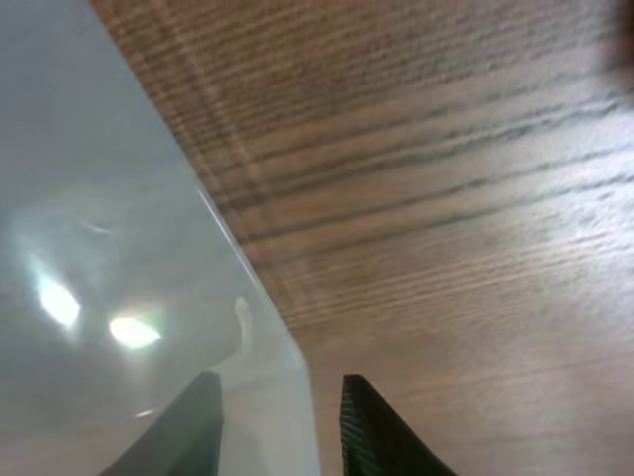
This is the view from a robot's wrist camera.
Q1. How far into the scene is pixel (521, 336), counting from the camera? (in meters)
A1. 0.14 meters

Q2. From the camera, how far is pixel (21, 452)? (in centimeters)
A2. 17 centimeters

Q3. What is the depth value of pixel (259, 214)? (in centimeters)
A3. 12 centimeters

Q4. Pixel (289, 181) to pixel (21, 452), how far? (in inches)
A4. 7 inches

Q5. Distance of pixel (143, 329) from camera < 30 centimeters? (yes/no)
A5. yes

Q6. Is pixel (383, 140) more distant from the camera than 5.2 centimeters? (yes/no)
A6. yes

